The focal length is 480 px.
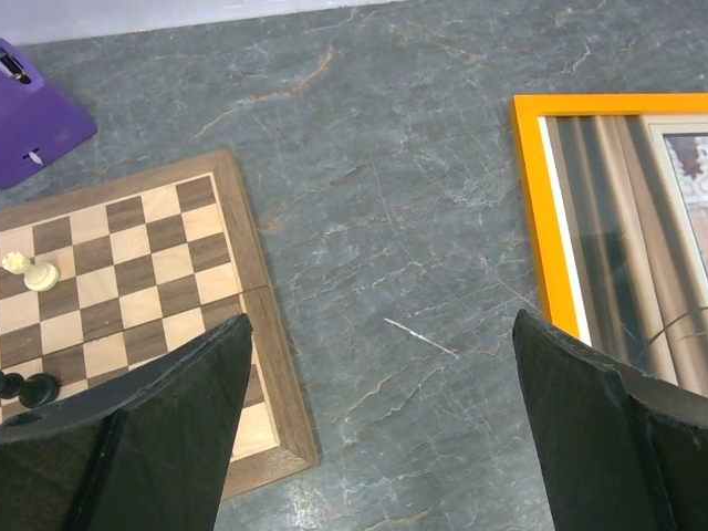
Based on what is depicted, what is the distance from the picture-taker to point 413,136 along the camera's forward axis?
47.2 centimetres

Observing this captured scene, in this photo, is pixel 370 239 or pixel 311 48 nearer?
pixel 370 239

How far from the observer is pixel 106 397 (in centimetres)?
8.9

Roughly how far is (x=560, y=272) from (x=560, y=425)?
1.040 ft

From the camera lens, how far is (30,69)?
0.443 meters

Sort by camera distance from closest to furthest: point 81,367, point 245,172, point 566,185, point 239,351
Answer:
point 239,351 < point 81,367 < point 566,185 < point 245,172

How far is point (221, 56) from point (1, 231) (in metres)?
0.268

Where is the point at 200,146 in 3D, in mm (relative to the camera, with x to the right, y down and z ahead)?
(-148, -116, 480)

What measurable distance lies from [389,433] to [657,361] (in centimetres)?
22.2

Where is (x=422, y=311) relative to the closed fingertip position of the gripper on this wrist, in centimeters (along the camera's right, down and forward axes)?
(4.9, 2.0, 25.4)

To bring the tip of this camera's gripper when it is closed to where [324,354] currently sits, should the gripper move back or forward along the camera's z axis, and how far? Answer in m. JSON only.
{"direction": "forward", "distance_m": 0.245}

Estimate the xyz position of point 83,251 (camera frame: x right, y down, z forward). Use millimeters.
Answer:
(-223, -11, 413)

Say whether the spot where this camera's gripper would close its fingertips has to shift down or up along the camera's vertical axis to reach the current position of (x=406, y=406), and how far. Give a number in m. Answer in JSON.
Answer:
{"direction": "down", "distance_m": 0.092}

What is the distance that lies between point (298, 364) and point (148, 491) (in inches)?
12.14

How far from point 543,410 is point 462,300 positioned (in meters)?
0.289

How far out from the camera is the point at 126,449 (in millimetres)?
80

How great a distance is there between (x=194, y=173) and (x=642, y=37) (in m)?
0.500

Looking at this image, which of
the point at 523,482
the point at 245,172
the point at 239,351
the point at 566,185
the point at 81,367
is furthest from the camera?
the point at 245,172

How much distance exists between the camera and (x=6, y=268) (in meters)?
0.372

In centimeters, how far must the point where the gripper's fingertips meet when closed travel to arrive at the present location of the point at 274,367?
23.6

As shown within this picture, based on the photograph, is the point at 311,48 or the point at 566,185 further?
the point at 311,48

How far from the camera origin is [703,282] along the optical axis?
0.387 metres

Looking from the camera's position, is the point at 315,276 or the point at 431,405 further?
the point at 315,276

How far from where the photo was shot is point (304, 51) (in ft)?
1.711

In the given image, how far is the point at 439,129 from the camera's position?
18.66 inches

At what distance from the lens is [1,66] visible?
1.381 ft

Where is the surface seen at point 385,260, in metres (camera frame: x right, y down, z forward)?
(0.028, -0.004, 0.423)
